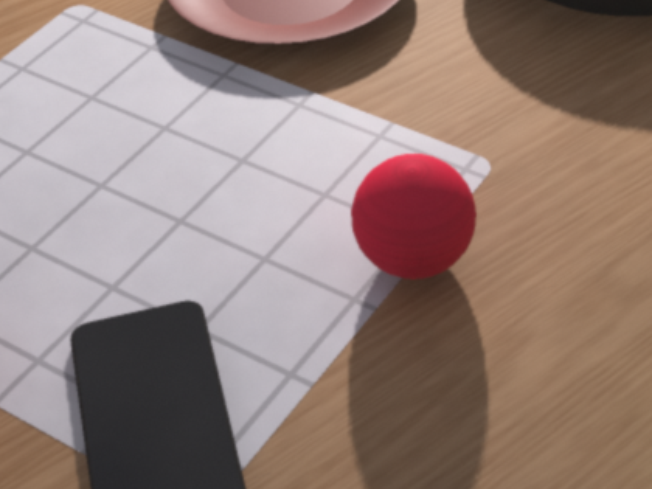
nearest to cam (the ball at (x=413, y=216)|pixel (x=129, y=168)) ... The ball at (x=413, y=216)
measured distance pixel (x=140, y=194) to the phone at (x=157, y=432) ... 18.1 centimetres
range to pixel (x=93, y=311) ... 69.4 centimetres
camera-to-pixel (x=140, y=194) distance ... 75.6 centimetres
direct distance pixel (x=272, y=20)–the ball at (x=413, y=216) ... 26.6 centimetres
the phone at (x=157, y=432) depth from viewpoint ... 62.4 centimetres
